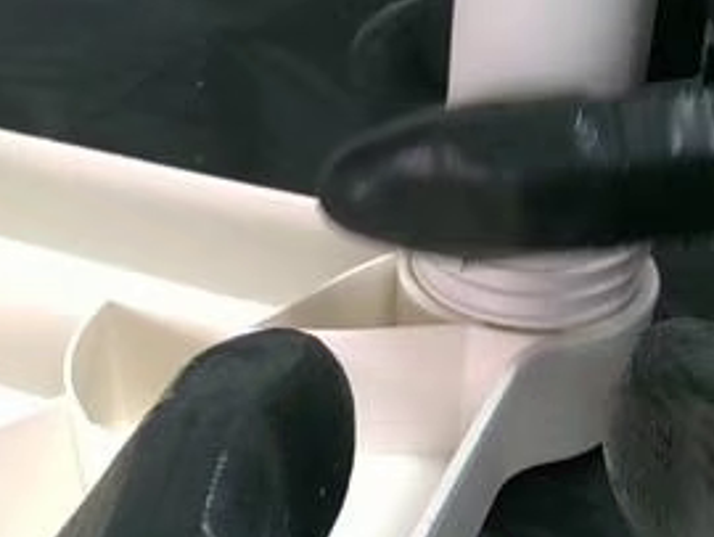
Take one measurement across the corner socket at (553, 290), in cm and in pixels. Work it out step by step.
True size ≈ 4.8 cm
Edges: (409, 296), (657, 287)
Size in pixels = √((657 − 409)² + (296 − 287)²) = 248 px
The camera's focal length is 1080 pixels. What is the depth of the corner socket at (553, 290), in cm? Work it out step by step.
Distance from the camera = focal length × true size ÷ size in pixels = 1080 × 4.8 ÷ 248 = 20.9 cm
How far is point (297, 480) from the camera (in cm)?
8.2
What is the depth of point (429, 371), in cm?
20.4
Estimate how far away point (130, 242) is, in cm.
24.6
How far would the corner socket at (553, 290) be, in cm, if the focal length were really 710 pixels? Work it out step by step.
Distance from the camera = focal length × true size ÷ size in pixels = 710 × 4.8 ÷ 248 = 13.7 cm
